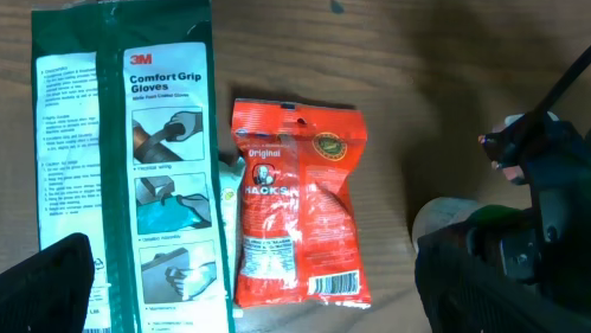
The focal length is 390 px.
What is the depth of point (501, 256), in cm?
21.9
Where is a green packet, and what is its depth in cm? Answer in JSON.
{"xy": [122, 46], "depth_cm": 28.3}
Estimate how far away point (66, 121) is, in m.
0.278
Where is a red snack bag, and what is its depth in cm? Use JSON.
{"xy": [301, 141], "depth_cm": 30.3}
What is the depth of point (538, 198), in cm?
21.0
